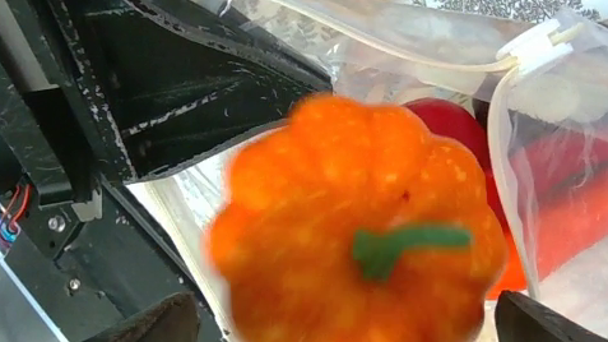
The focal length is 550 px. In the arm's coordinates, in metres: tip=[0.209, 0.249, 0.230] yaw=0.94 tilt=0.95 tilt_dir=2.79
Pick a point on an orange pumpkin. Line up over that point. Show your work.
Orange pumpkin: at (358, 255)
Going straight down, the gripper lands at: (345, 303)
Gap right in the picture ≈ 0.008 m
Gap up in the picture ≈ 0.013 m
Picture right, in the arm's axes = (cos(yaw), sin(yaw)) = (cos(0.94), sin(0.94)) = (0.590, 0.808)
Picture up, in the arm's axes = (-sin(yaw), cos(yaw)) = (-0.808, 0.590)
Move = gap right * picture right + gap up * picture up = 0.008 * (0.590, 0.808) + 0.013 * (-0.808, 0.590) = (-0.006, 0.014) m
New position = tip + move = (0.209, 0.249) + (-0.006, 0.014) = (0.203, 0.263) m
Length of the move = sqrt((-0.006)^2 + 0.014^2) = 0.015 m
Lined up before the move (within 0.02 m)? 0.015 < 0.02, so yes
